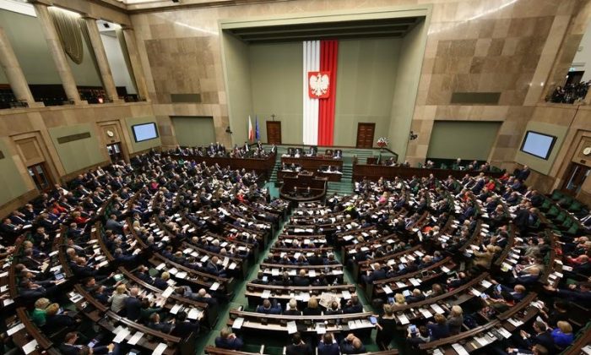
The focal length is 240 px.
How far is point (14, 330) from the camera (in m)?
4.590
